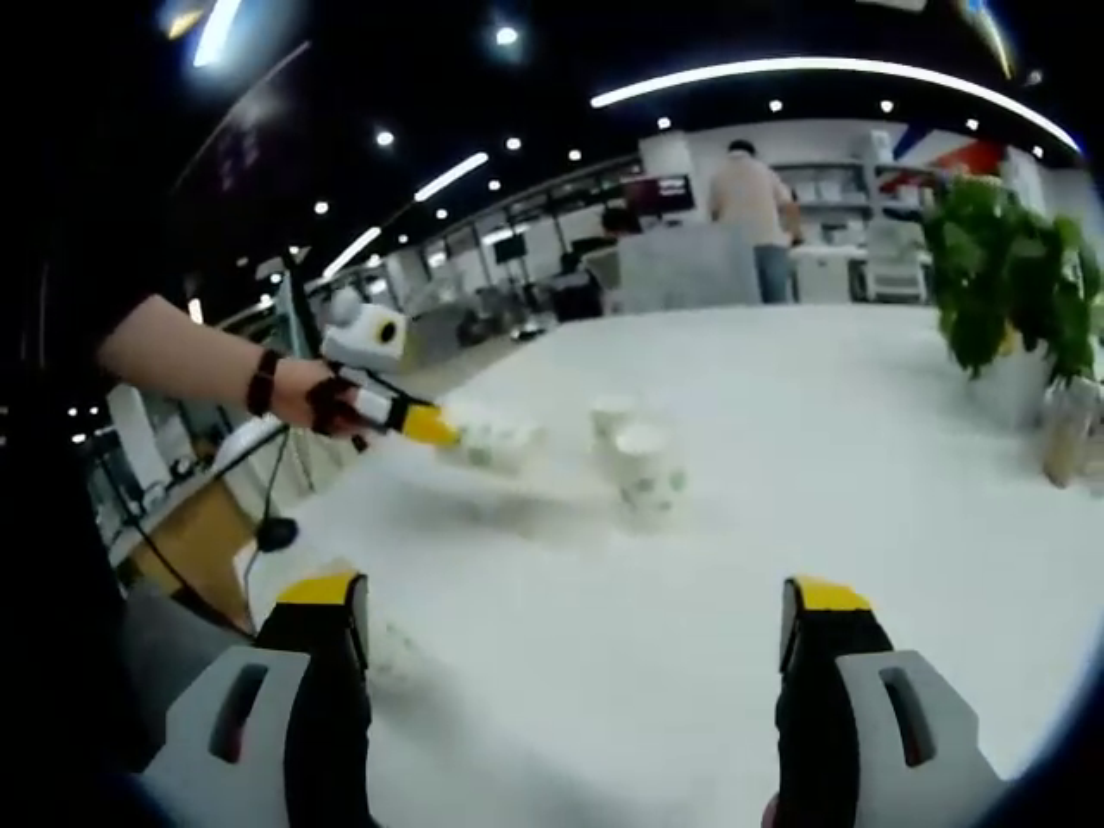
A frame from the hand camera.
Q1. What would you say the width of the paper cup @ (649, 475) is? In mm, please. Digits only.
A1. 52

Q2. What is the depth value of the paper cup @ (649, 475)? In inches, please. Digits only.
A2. 11.0

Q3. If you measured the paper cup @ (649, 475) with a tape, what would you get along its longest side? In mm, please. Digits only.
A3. 82

